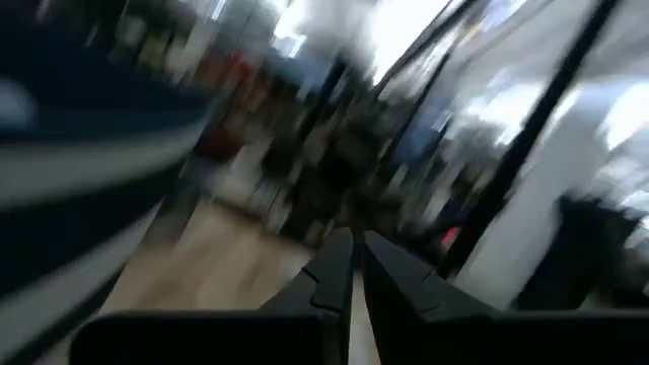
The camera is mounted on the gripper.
Input: how far is the point at (x=207, y=188) from the point at (x=72, y=163) in real life
Use a full sentence.
Output: The real-world distance between the point at (x=72, y=163) and the point at (x=207, y=188) is approximately 18.5 inches.
Input: From this vantage point, how far off is the point at (x=314, y=298)? Use a full sentence.
Output: From the viewpoint of this photo, the point at (x=314, y=298) is 2.5 inches away.
Input: Could you check which is nearer to the camera, the point at (x=478, y=306) or the point at (x=207, y=188)? Use a full sentence.
Output: Comparing the point at (x=478, y=306) with the point at (x=207, y=188), the nearer to the camera is the point at (x=478, y=306).
Input: Could you check if the point at (x=213, y=175) is closer to the camera than 12 inches?
Output: No
Input: I'd like the distance from the camera to the point at (x=72, y=163). Use a full sentence.
Output: The distance between the lens and the point at (x=72, y=163) is 5.8 inches.
Input: What depth does the camera see the point at (x=184, y=186) at? Use a full sentence.
Output: The point at (x=184, y=186) appears at a camera distance of 22.8 inches.
Input: depth from camera for the point at (x=85, y=165)
Use a full sentence.
Output: As far as I can tell, the point at (x=85, y=165) is 6.1 inches from the camera.
Input: Any idea how far the point at (x=85, y=165) is from the point at (x=314, y=298)? Use a full sentence.
Output: The point at (x=85, y=165) and the point at (x=314, y=298) are 5.9 inches apart.
